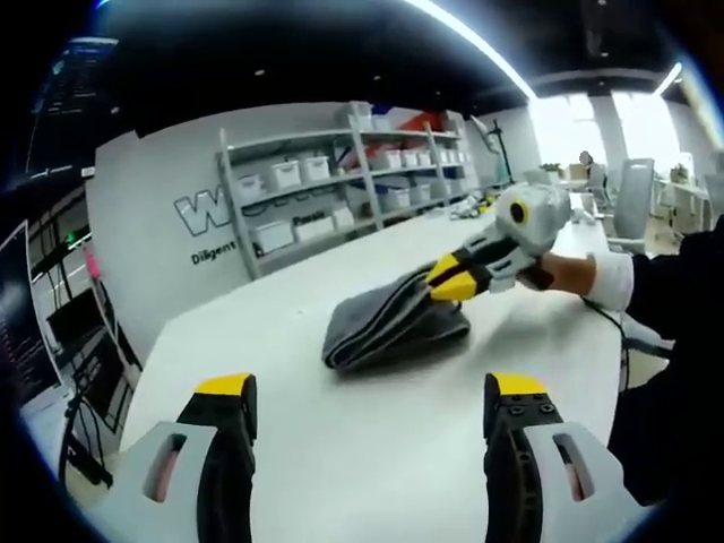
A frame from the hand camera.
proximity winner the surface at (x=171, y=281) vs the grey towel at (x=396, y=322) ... grey towel at (x=396, y=322)
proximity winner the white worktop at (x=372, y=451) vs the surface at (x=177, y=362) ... white worktop at (x=372, y=451)
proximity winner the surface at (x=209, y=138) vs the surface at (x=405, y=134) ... surface at (x=209, y=138)
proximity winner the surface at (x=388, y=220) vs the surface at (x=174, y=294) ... surface at (x=174, y=294)
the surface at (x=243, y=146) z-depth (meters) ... 1.8
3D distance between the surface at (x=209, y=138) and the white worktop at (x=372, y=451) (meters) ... 3.1
